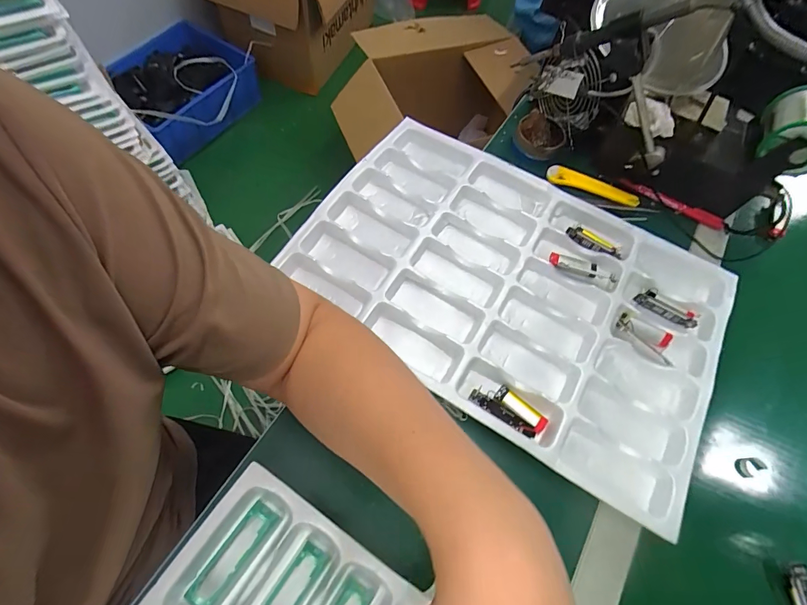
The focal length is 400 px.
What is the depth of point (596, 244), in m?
0.479
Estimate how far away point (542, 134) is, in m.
0.520
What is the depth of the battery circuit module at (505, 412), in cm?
39.3
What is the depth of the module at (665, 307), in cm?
45.7
